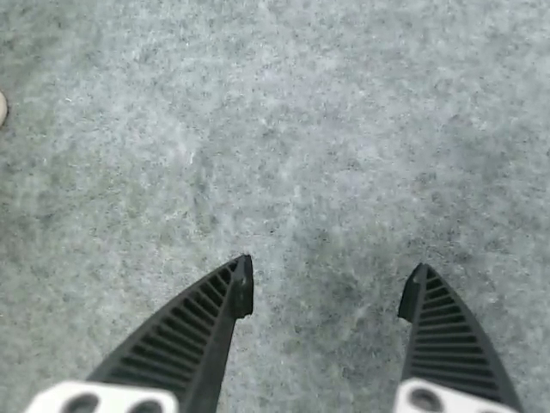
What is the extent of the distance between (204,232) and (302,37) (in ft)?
0.383

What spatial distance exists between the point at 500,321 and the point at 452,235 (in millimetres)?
38

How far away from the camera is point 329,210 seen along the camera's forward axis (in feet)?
0.577

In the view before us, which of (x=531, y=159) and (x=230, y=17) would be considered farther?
(x=230, y=17)

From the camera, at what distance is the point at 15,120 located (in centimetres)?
21.1

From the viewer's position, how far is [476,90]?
0.187m

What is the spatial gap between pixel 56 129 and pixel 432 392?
213mm

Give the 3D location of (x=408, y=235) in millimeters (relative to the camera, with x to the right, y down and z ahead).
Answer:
(55, 12, 168)

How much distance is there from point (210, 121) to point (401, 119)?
0.094 meters

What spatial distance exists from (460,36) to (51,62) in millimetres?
225

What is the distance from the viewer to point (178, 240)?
0.588 feet

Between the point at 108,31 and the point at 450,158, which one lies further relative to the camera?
the point at 108,31

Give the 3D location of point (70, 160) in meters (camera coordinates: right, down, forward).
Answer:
(-0.108, -0.024, 0.199)

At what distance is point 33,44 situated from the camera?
231mm

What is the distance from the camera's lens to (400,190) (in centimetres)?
17.5

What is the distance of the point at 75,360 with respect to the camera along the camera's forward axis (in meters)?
0.165

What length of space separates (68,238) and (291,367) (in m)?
0.120

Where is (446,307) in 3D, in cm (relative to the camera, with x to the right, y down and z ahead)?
(4.4, 2.7, 10.4)

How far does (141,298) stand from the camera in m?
0.172

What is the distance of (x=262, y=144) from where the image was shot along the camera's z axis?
0.624 ft
